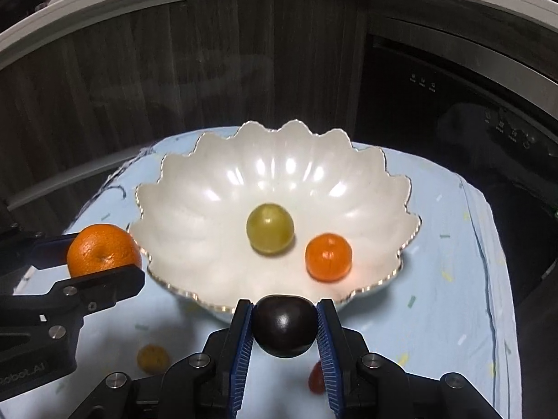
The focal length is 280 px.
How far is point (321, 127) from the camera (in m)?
0.722
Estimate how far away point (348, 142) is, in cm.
33.9
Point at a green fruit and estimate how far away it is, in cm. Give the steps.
Pixel: (269, 227)
Edge pixels: (262, 204), (278, 252)
Span in pixels = √((278 - 262)² + (252 - 204)²) = 51 px
Physical span ≈ 4.8 cm
Depth = focal length × physical span / span in pixels = 280 × 4.8 / 51 = 26.4 cm
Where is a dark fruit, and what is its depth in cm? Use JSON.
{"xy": [284, 321], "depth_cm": 10.6}
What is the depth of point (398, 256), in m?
0.215
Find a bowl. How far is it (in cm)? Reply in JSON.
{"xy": [337, 187], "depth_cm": 34.2}
